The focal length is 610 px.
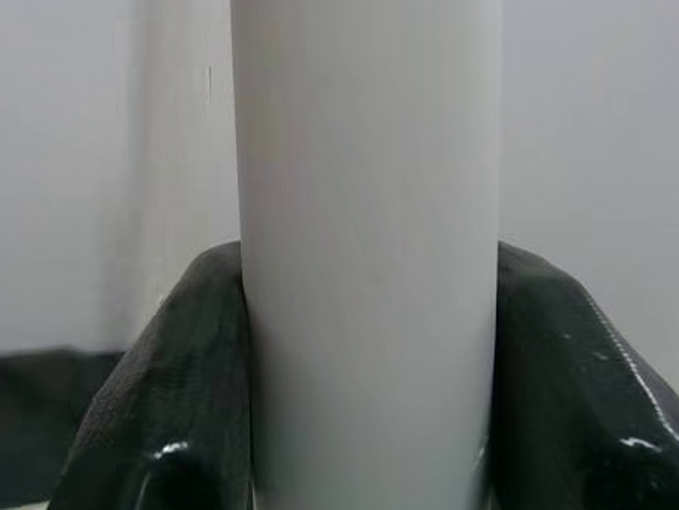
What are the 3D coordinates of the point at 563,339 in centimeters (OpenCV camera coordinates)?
(2.3, 0.9, 6.5)

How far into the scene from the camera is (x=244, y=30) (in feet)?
0.225

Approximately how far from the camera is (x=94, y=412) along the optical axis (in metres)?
0.062

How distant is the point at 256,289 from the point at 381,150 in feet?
0.075

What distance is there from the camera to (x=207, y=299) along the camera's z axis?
0.072 m

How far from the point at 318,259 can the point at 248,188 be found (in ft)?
0.043

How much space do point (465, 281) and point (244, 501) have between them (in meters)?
0.036

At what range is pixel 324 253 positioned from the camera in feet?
0.218

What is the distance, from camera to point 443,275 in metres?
0.067

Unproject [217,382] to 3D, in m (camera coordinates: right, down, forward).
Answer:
(-0.012, 0.013, 0.062)

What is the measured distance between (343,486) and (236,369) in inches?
0.75

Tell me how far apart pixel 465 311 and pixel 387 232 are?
0.013 metres

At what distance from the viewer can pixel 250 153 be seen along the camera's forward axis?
0.071 metres

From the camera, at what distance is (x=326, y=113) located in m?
0.063

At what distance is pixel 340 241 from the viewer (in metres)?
0.066

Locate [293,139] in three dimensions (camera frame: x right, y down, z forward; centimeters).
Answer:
(-0.5, -1.3, 6.6)

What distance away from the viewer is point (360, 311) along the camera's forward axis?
67 millimetres

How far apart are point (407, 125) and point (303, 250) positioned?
0.69 inches
